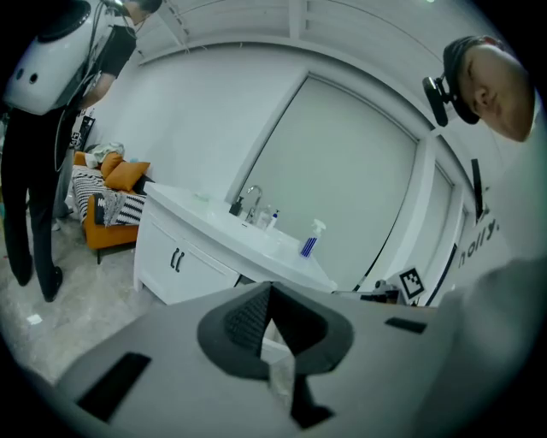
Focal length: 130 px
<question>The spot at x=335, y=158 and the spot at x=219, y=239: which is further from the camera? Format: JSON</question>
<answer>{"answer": "spot at x=335, y=158"}</answer>
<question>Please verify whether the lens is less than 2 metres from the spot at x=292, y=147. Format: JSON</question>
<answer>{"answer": true}</answer>
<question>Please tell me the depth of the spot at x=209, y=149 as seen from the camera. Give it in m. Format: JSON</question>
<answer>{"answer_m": 0.979}</answer>
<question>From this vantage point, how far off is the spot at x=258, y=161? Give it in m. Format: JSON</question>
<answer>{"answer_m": 1.131}</answer>
